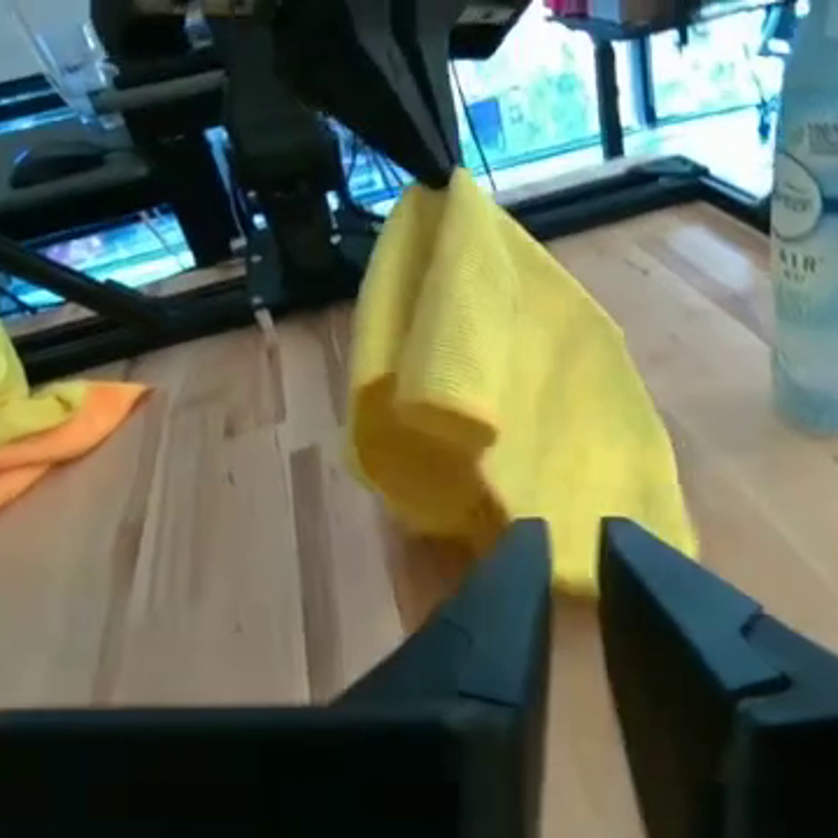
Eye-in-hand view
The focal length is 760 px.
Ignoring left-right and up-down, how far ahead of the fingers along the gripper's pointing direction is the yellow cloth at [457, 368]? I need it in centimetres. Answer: 13.5 cm
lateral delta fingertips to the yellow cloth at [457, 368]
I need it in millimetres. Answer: left 28 mm
